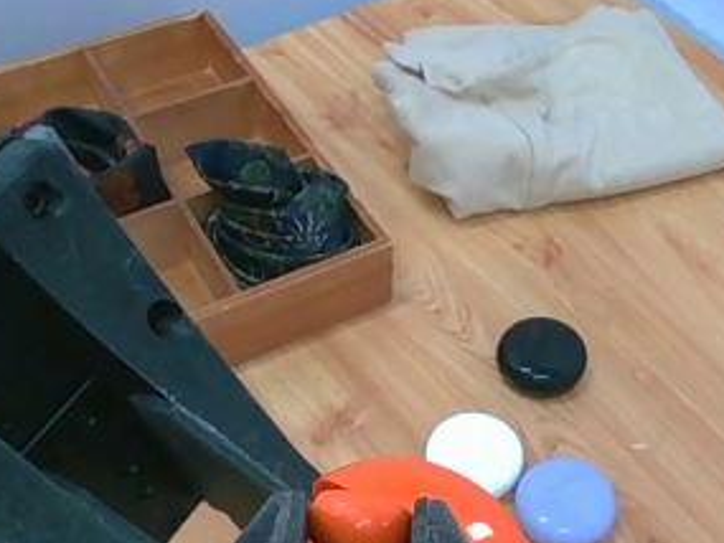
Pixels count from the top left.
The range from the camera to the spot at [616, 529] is forty-seven centimetres.
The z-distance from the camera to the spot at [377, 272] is fifty-five centimetres.
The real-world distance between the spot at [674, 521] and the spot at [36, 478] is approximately thirty-eight centimetres.
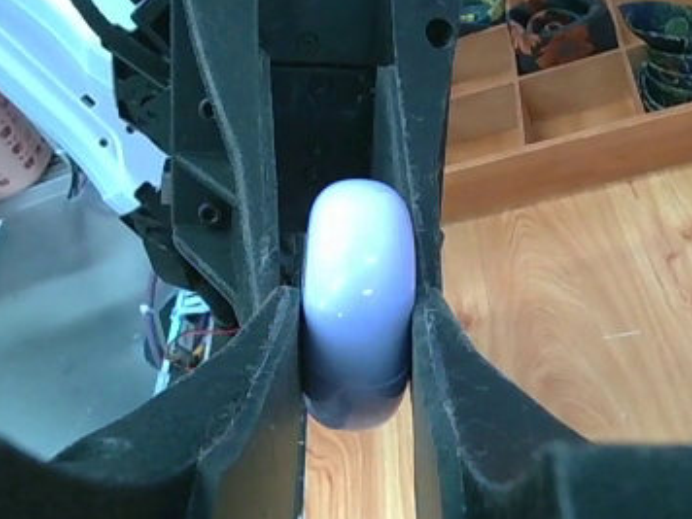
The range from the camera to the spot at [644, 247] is forty-nine centimetres.
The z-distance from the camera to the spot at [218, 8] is eighteen centimetres.
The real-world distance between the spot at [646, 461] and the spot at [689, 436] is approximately forty-one centimetres.
